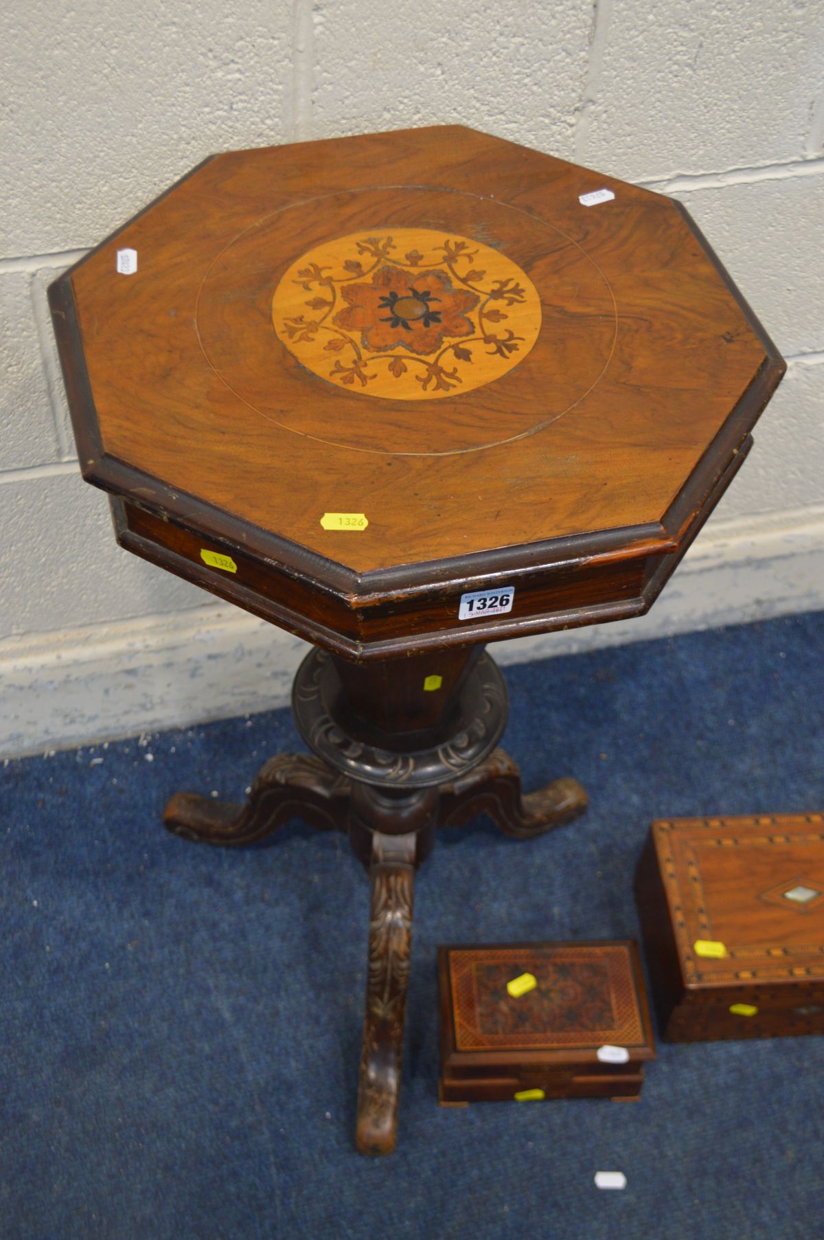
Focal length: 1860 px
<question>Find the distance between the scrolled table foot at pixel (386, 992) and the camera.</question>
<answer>The scrolled table foot at pixel (386, 992) is at a depth of 1.51 m.</answer>
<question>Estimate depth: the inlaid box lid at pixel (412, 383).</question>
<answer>The image puts the inlaid box lid at pixel (412, 383) at a depth of 1.19 m.</answer>
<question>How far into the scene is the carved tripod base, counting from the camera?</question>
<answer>Along the camera's viewing axis, the carved tripod base is 1.56 m out.</answer>
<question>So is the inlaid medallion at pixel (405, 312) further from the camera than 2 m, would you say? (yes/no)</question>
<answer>No.</answer>
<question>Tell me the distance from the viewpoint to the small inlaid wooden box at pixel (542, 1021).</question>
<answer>Seen from the camera, the small inlaid wooden box at pixel (542, 1021) lies at a depth of 1.53 m.</answer>
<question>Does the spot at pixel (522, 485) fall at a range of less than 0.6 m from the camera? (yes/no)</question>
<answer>No.</answer>
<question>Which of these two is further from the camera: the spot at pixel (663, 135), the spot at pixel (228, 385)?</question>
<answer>Between the spot at pixel (663, 135) and the spot at pixel (228, 385), the one lying at greater depth is the spot at pixel (663, 135).</answer>
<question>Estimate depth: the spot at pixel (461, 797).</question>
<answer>The camera sees the spot at pixel (461, 797) at a depth of 1.64 m.</answer>
